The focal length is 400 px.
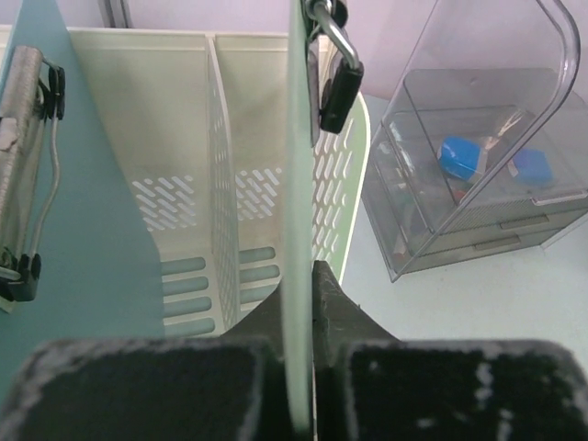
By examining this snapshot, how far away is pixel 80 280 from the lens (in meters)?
0.19

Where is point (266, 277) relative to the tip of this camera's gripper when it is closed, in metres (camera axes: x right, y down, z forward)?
(-0.037, 0.045, 0.298)

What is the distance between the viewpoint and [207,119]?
0.29m

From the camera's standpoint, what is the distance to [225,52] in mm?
245

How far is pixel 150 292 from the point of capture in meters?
0.36

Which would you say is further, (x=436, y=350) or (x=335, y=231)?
(x=335, y=231)

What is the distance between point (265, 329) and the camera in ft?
0.28

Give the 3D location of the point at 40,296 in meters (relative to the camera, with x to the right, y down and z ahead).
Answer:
(-0.093, 0.028, 0.150)

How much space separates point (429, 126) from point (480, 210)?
141 millimetres

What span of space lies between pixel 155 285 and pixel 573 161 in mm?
461

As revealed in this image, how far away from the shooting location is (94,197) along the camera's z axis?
0.23m

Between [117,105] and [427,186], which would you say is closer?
[117,105]

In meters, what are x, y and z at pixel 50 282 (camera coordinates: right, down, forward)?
(-0.095, 0.024, 0.159)

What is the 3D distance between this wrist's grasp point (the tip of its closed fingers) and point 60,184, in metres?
0.12

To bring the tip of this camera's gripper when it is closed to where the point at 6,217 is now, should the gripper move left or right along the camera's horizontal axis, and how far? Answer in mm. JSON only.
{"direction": "left", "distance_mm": 94}

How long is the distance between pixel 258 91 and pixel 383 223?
0.26 m

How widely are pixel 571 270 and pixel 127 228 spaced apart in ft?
1.87

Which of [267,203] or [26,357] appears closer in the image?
[26,357]

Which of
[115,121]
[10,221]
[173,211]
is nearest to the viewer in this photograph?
[10,221]

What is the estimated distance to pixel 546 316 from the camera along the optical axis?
48.5 centimetres

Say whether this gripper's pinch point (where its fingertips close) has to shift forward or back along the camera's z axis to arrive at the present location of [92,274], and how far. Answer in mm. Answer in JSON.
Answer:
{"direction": "forward", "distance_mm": 62}

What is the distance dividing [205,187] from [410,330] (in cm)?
27.8

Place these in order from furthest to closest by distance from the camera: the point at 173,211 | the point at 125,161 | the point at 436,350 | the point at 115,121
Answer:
the point at 173,211
the point at 125,161
the point at 115,121
the point at 436,350

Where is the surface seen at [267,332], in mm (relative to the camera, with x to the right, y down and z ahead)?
(-5, 23, 82)

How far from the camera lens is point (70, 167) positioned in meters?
0.19

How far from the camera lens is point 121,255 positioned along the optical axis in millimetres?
276

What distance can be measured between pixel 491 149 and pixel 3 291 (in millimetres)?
463
